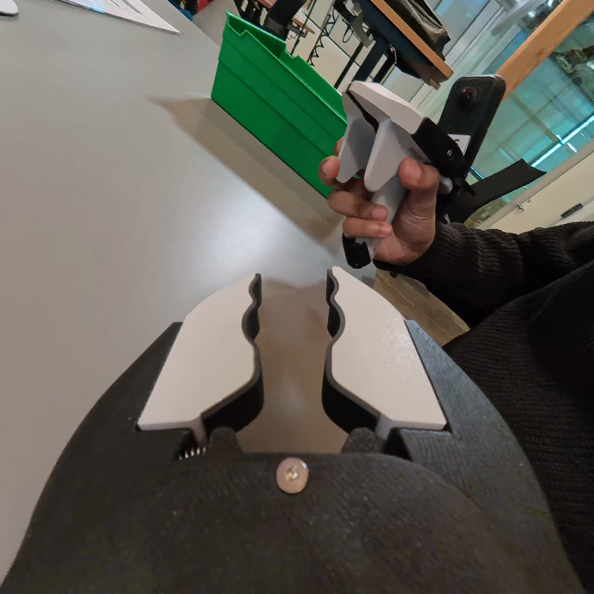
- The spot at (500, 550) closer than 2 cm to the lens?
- no
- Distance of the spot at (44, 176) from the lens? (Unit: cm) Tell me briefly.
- That's 18.0 cm.
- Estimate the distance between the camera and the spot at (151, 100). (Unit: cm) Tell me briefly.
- Roughly 31.3 cm from the viewpoint.
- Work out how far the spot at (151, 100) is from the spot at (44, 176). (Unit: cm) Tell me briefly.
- approx 20.1 cm
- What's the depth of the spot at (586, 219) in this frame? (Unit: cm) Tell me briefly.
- Somewhere near 219.9 cm.
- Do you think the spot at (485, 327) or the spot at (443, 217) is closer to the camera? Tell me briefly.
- The spot at (485, 327), it seems.
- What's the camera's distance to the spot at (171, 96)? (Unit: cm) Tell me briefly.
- Roughly 34.6 cm from the viewpoint.
